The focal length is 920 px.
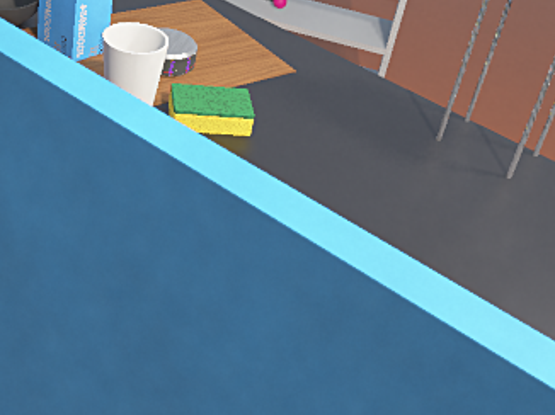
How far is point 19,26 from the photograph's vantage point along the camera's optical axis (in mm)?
1277

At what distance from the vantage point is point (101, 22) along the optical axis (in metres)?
1.22

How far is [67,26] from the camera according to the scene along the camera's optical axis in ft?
3.93

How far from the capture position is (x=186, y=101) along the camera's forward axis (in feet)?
3.74

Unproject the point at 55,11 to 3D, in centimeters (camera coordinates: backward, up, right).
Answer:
(-120.3, 26.3, -29.7)

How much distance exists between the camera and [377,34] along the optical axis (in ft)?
8.58

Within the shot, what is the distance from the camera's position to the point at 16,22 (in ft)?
4.04

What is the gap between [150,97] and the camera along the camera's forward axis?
3.614ft

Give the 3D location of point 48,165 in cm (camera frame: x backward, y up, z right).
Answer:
(-39.8, 1.8, -10.0)

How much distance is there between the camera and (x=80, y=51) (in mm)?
1223

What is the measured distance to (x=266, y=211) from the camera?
0.33 metres

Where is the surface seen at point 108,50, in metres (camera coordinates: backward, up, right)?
(-1.053, 0.183, -0.197)
